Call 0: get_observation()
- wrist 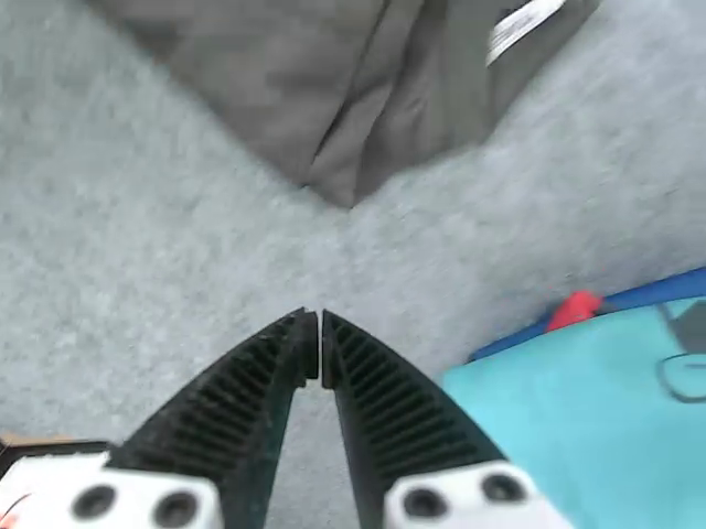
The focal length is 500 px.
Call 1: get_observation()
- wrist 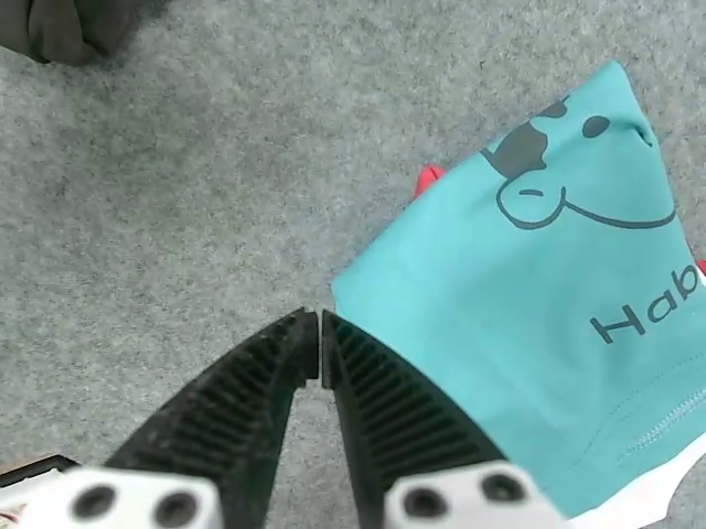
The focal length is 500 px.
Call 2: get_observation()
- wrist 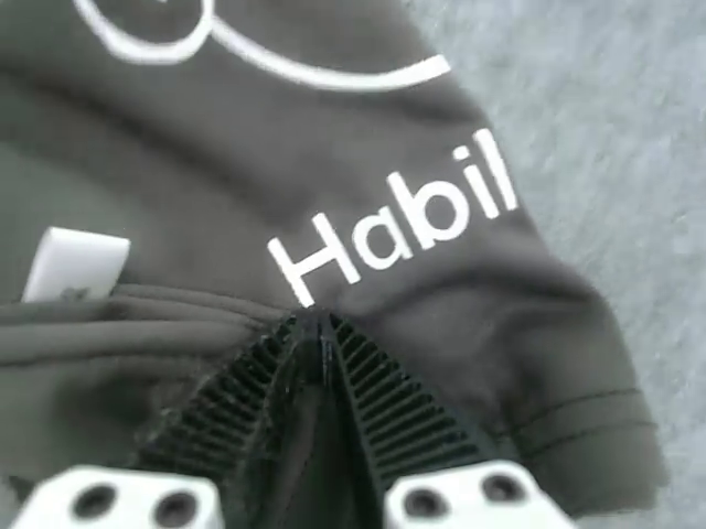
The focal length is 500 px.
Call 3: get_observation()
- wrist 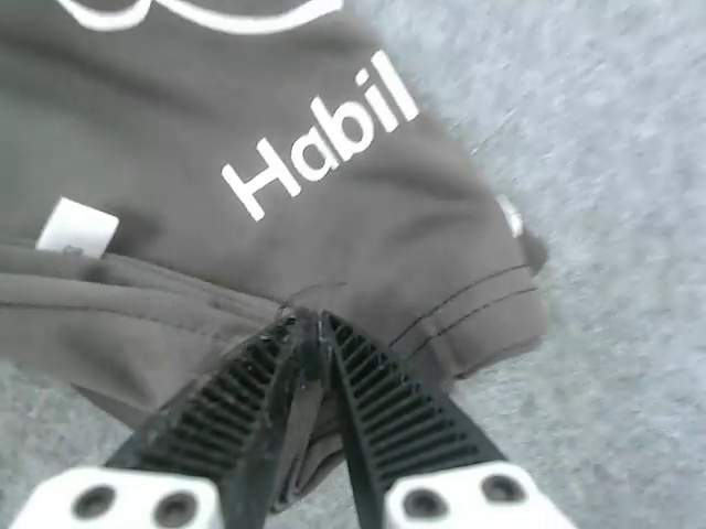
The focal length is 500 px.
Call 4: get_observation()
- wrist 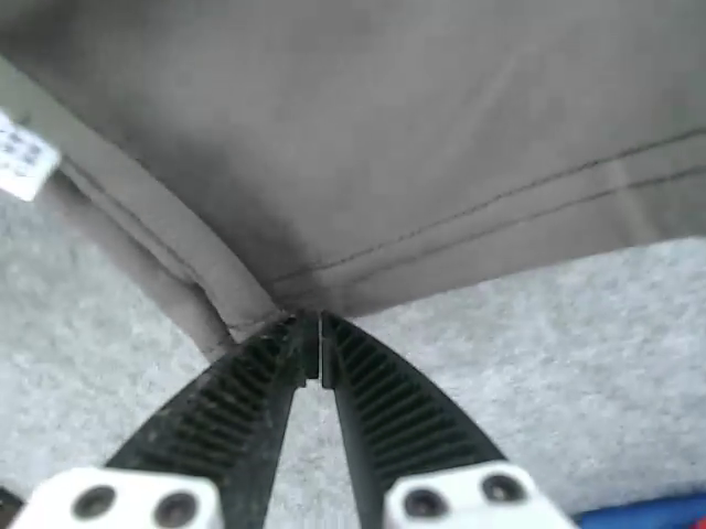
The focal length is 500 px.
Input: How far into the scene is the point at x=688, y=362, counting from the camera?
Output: Estimated at 16.1 centimeters.
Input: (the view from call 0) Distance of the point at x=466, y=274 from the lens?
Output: Around 22.8 centimeters.
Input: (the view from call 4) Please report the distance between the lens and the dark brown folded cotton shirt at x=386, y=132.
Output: 12.4 centimeters.
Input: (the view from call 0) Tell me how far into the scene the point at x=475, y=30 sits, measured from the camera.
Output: About 18.9 centimeters from the camera.
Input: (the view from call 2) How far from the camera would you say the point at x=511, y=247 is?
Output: The point at x=511, y=247 sits about 13.3 centimeters away.
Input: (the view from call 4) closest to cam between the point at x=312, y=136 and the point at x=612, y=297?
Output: the point at x=312, y=136
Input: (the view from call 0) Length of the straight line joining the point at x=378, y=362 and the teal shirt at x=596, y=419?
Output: Just about 13.0 centimeters.
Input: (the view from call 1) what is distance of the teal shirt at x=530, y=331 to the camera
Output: About 21.3 centimeters from the camera.
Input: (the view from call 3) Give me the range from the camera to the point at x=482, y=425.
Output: About 18.2 centimeters.
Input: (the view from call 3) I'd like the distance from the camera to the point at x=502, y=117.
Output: 16.2 centimeters, roughly.
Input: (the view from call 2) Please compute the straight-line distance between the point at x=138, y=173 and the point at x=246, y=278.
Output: approx 3.6 centimeters
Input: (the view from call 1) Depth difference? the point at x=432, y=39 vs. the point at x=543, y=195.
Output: About 3.1 centimeters.
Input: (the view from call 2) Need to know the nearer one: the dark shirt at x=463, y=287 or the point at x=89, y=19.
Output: That would be the point at x=89, y=19.
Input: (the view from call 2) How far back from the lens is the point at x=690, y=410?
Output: About 15.5 centimeters from the camera.
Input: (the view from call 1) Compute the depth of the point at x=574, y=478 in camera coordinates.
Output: Maybe 23.2 centimeters.
